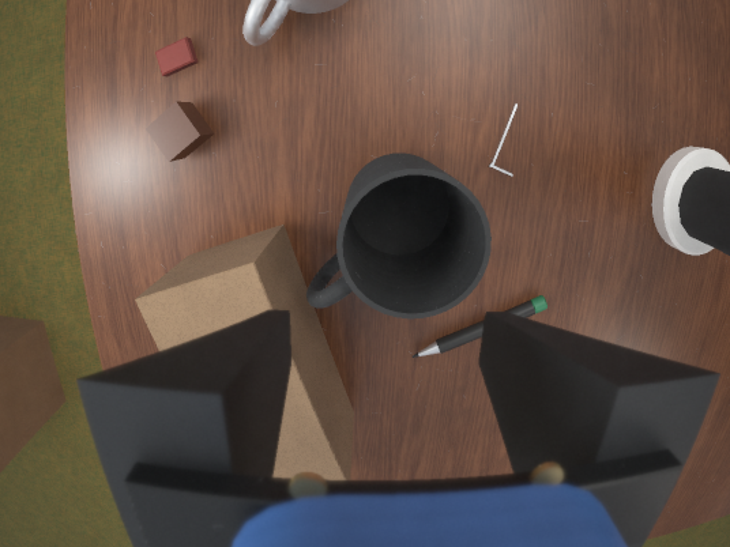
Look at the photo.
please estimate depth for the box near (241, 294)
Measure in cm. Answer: 24.2 cm.
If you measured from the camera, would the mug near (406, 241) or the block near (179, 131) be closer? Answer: The block.
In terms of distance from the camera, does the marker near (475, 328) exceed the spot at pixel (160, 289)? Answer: Yes.
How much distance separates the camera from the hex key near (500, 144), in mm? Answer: 300 mm.
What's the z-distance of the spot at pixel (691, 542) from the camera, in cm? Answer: 166.6 cm.
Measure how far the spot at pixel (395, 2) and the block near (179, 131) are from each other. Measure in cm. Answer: 17.3 cm.
